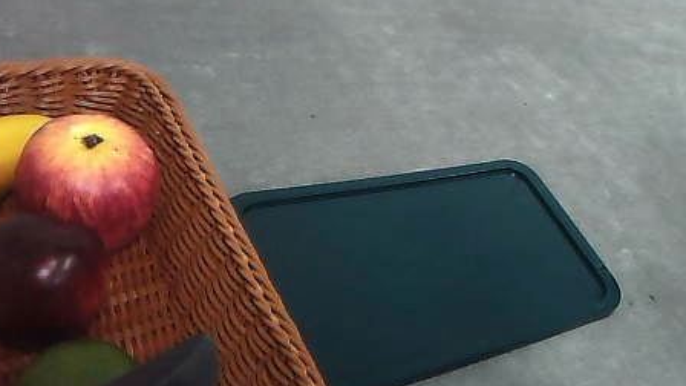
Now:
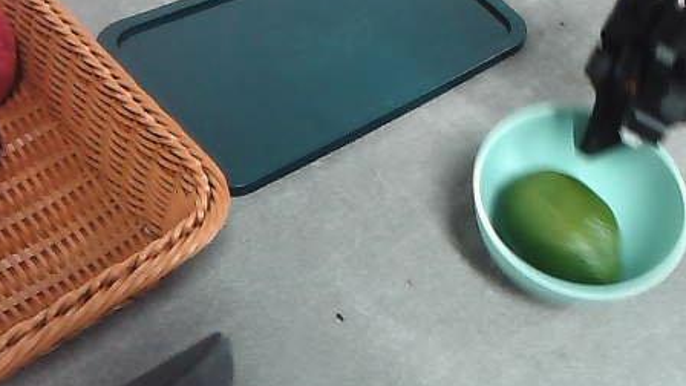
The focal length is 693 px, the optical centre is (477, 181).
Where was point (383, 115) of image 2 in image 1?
[474, 355]
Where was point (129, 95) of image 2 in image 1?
[260, 290]
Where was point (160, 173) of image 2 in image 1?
[264, 379]
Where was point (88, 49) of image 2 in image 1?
[232, 231]
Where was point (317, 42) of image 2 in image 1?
[423, 259]
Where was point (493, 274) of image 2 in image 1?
out of view
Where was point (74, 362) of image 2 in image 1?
out of view
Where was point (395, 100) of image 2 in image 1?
[488, 341]
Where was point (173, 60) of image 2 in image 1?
[287, 244]
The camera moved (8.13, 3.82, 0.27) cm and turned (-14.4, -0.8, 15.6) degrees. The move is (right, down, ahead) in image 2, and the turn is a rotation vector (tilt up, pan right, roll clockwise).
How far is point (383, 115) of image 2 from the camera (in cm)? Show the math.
In image 1: (474, 355)
Lens distortion: small
With the camera's turn undone = (474, 355) rotated by (14.4, 0.8, -15.6) degrees = (506, 173)
Disparity in x = 506 - 383 = 123 px
Pixels from centre = 506 - 477 = 29 px
Depth = (focal length * move right - pixels from centre * move ahead) / disparity = (693 * 8.13 - 29 * 0.27) / 123 = (5634.09 - 7.83) / 123 = 5626.26 / 123 = 45.7 cm
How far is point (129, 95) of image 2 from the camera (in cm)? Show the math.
In image 1: (260, 290)
Lens distortion: small
With the camera's turn undone = (260, 290) rotated by (14.4, 0.8, -15.6) degrees = (287, 169)
Disparity in x = 287 - 129 = 158 px
Pixels from centre = 287 - 477 = -190 px
Depth = (focal length * move right - pixels from centre * move ahead) / disparity = (693 * 8.13 - (-190) * 0.27) / 158 = (5634.09 - (-51.3)) / 158 = 5685.39 / 158 = 36.0 cm
